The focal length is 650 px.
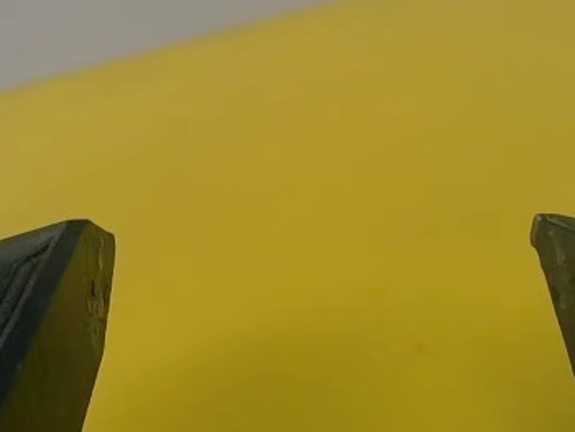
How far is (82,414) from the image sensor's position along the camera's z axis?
0.08m

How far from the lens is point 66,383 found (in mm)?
74

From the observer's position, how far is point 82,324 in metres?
0.08

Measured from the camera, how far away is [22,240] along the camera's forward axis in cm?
8.2

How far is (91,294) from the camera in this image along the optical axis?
0.286ft

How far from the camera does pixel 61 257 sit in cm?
7.8

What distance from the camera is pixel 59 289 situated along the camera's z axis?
0.238 feet

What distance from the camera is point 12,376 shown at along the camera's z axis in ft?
0.20
